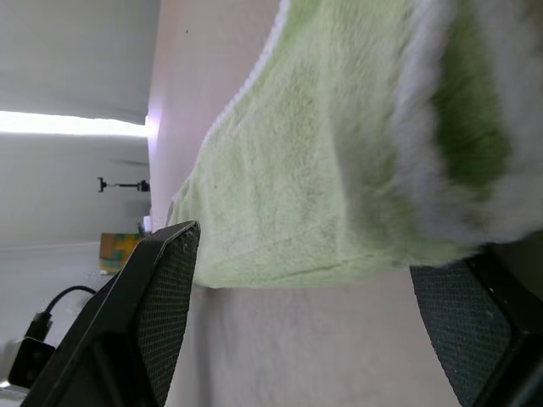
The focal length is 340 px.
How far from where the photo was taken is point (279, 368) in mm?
173

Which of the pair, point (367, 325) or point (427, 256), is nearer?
point (427, 256)

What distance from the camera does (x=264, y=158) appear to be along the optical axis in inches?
4.89

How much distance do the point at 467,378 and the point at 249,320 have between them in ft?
0.494

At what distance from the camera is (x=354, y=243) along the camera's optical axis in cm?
7.3

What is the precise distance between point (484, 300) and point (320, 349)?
8.7cm

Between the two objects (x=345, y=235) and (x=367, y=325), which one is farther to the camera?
(x=367, y=325)

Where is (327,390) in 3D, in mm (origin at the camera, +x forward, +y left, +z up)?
(135, -24, -76)

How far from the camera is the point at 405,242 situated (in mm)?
69

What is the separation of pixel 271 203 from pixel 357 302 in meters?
0.045

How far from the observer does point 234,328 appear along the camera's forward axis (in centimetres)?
23.1

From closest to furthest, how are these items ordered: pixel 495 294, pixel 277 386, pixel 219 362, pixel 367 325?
pixel 495 294
pixel 367 325
pixel 277 386
pixel 219 362

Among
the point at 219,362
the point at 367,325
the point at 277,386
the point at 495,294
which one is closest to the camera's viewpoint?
the point at 495,294

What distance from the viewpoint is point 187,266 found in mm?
92

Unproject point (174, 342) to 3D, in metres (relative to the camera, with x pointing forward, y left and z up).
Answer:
(0.078, 0.022, -0.033)

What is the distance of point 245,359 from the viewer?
8.46 inches

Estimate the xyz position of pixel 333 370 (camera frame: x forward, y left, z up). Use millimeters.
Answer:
(129, -26, -65)

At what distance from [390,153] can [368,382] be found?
3.44 inches

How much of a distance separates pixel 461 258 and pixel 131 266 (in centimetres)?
6.9

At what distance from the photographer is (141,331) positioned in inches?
2.38

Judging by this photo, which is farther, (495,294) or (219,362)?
(219,362)

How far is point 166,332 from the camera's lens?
73mm

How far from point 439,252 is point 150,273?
2.35 inches
